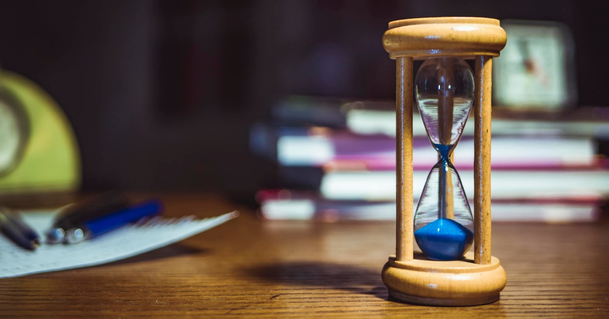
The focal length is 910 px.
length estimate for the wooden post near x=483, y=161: 8.8 centimeters.
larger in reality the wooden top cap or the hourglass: The hourglass.
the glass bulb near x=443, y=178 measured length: 8.6 centimeters.
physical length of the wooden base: 5.0 centimeters.
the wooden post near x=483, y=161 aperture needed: 0.7 centimeters.
